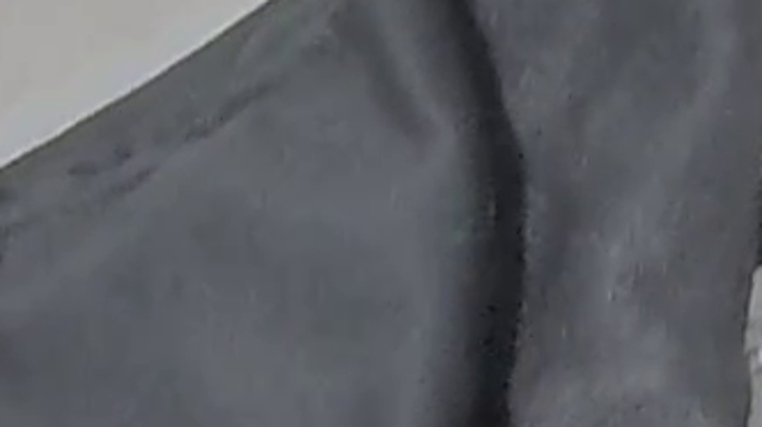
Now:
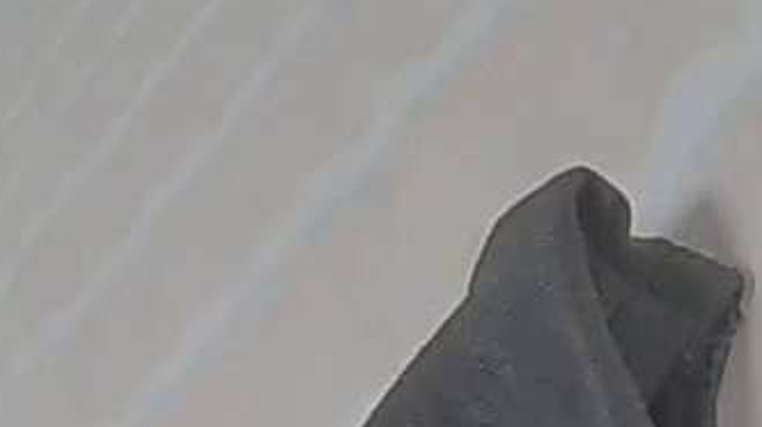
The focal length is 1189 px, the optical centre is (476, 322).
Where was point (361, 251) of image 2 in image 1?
out of view
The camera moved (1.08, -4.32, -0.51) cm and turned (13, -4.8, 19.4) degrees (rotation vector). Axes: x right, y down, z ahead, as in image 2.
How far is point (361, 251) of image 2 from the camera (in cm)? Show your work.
Match in image 1: out of view, so can't triangulate
Depth by eye ≈ 25.4 cm
